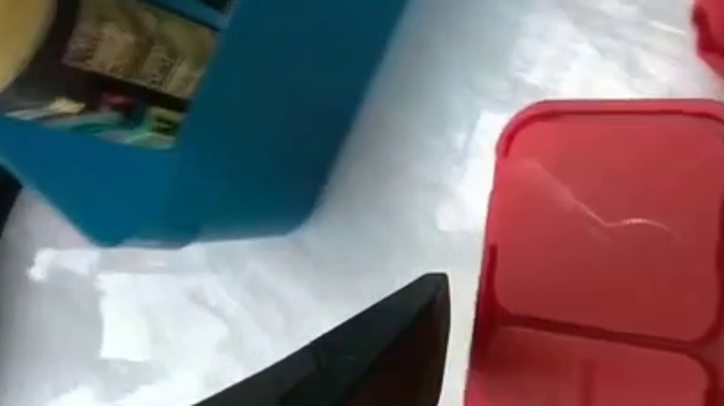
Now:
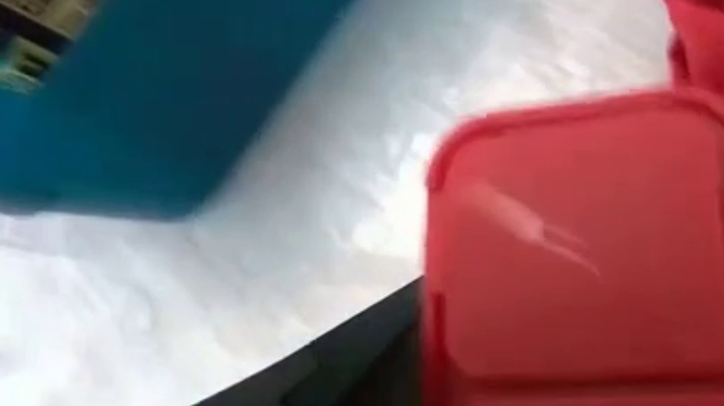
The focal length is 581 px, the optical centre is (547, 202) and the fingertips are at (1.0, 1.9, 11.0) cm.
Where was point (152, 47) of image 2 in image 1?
[249, 91]
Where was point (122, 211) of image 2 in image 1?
[249, 232]
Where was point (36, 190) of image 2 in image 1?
[183, 226]
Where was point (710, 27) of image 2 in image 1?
out of view
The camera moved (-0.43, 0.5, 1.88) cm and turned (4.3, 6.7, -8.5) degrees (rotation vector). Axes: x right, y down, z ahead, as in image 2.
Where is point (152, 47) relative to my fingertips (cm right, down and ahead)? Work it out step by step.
In image 1: (249, 91)
Lens distortion: small
With the camera's turn undone = (249, 91) rotated by (-4.3, -6.7, 8.5) degrees = (181, 79)
Parallax in y = 79 - 47 = 32 px
Pixels from centre = 79 - 202 = -123 px
Depth = (focal length · move down - pixels from centre · move ahead) / parallax = (581 · 0.5 - (-123) · 1.88) / 32 = (290.5 - (-231.24)) / 32 = 521.74 / 32 = 16.3 cm
Right of the camera = (x - centre x) · depth / focal length = (152 - 547) · 16.3 / 581 = -11.1 cm
Down from the camera = (y - centre y) · depth / focal length = (47 - 202) · 16.3 / 581 = -4.3 cm
Offset = (right, down, depth) - fingertips = (-11.1, -4.3, 16.3) - (1.0, 1.9, 11.0) = (-12.1, -6.2, 5.3) cm
Would the fingertips close on that exact spot? no
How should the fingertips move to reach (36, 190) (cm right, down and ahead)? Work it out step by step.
In image 1: (183, 226)
Lens distortion: small
With the camera's turn undone = (183, 226) rotated by (-4.3, -6.7, 8.5) degrees = (77, 209)
Parallax in x = 77 - 36 = 41 px
Pixels from centre = 77 - 547 = -470 px
Depth = (focal length · move right - pixels from centre · move ahead) / parallax = (581 · (-0.43) - (-470) · 1.88) / 41 = (-249.83 - (-883.6)) / 41 = 633.77 / 41 = 15.5 cm
Right of the camera ≈ -13.8 cm
Down from the camera ≈ -0.3 cm
Offset = (right, down, depth) - fingertips = (-13.8, -0.3, 15.5) - (1.0, 1.9, 11.0) = (-14.8, -2.2, 4.5) cm
Would the fingertips close on that exact spot? no
